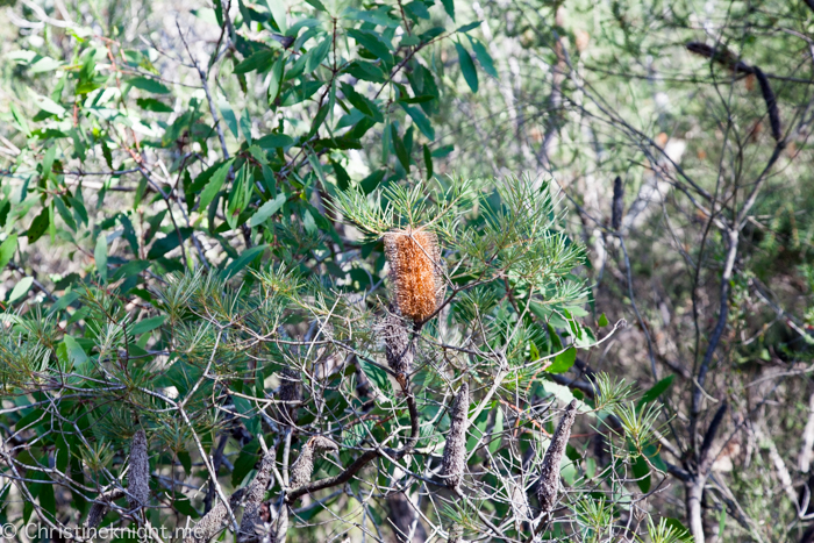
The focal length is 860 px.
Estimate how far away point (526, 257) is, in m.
0.86
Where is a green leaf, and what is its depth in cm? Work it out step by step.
Pixel: (372, 16)
Endpoints: (342, 12), (400, 21)
Apparent size = sqrt((400 - 342)^2 + (21 - 12)^2) = 59 px
Physical size: about 7.5 cm
Distance from the camera = focal length * physical size / apparent size = 860 * 7.5 / 59 = 109.3 cm
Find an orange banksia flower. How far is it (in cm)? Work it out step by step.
Pixel: (414, 271)
Endpoints: (408, 227), (420, 320)
Apparent size = sqrt((420 - 408)^2 + (320 - 227)^2) = 94 px
Physical size: about 9.2 cm
Distance from the camera = focal length * physical size / apparent size = 860 * 9.2 / 94 = 84.2 cm
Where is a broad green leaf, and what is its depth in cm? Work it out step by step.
Pixel: (214, 185)
Endpoints: (199, 209), (231, 158)
Apparent size = sqrt((231 - 199)^2 + (209 - 158)^2) = 60 px
Physical size: about 8.0 cm
Distance from the camera = focal length * physical size / apparent size = 860 * 8.0 / 60 = 114.7 cm
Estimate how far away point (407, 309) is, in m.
0.85
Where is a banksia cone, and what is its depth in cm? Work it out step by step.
Pixel: (555, 461)
Endpoints: (543, 512), (571, 400)
Apparent size = sqrt((571 - 543)^2 + (512 - 400)^2) = 115 px
Physical size: about 10.7 cm
Distance from the camera = focal length * physical size / apparent size = 860 * 10.7 / 115 = 80.0 cm
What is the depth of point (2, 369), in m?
0.89
